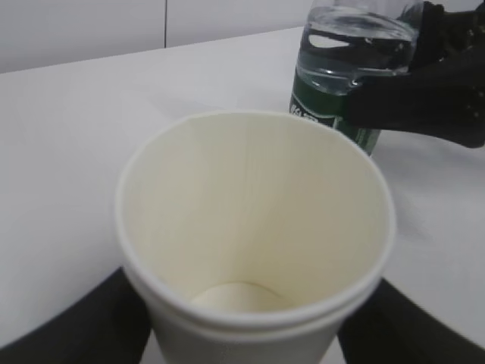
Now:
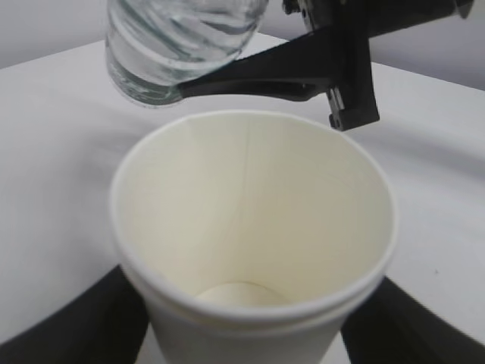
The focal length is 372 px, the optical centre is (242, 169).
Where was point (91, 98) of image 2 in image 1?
[245, 78]
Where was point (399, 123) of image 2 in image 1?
out of view
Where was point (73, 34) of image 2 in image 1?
[230, 26]
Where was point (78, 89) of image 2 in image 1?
[235, 70]
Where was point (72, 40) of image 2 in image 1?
[229, 31]
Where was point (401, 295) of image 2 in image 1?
on the gripper
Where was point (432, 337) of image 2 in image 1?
on the gripper
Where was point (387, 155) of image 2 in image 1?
out of view
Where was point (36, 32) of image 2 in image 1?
[204, 20]
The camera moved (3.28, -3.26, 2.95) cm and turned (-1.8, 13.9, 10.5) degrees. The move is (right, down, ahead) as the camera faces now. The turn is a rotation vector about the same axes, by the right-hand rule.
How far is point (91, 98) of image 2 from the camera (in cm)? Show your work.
In image 1: (245, 78)
Lens distortion: small
Corrected for the turn = (245, 78) rotated by (1.8, -13.9, -10.5) degrees = (134, 72)
Parallax in x = 134 - 91 = 43 px
Pixels from centre = 134 - 242 = -108 px
Depth = (focal length * move right - pixels from centre * move ahead) / parallax = (372 * 3.28 - (-108) * 2.95) / 43 = (1220.16 - (-318.6)) / 43 = 1538.76 / 43 = 35.8 cm
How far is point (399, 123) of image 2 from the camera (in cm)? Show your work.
In image 1: out of view, so can't triangulate
Depth: about 40.7 cm
